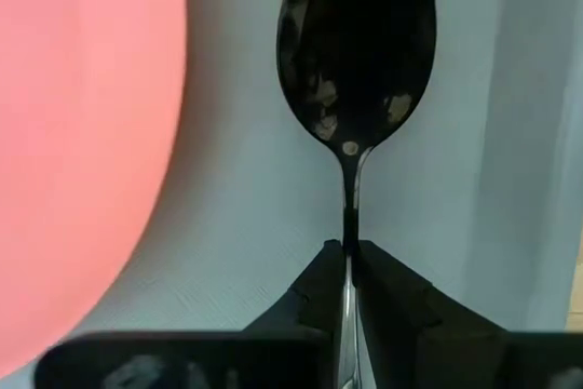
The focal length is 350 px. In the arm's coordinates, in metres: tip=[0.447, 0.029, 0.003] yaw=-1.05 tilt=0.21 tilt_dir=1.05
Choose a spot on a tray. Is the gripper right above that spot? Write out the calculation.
Tray: pixel (484, 161)
Spot straight below the gripper: (355, 248)
Error right in the image ≈ 0.038 m
Error up in the image ≈ 0.029 m
Image right, in the arm's axes = (cos(yaw), sin(yaw)) = (cos(-1.05), sin(-1.05)) = (0.498, -0.867)
Image up, in the arm's axes = (-sin(yaw), cos(yaw)) = (0.867, 0.498)
Move = error right × image right + error up × image up = 0.038 × (0.498, -0.867) + 0.029 × (0.867, 0.498) = (0.044, -0.019) m
Target = tip + move = (0.447, 0.029) + (0.044, -0.019) = (0.491, 0.010) m
Distance to move = √(0.044² + (-0.019)²) = 0.048 m
Lined up (within 0.02 m)? 0.048 ≥ 0.02, so no
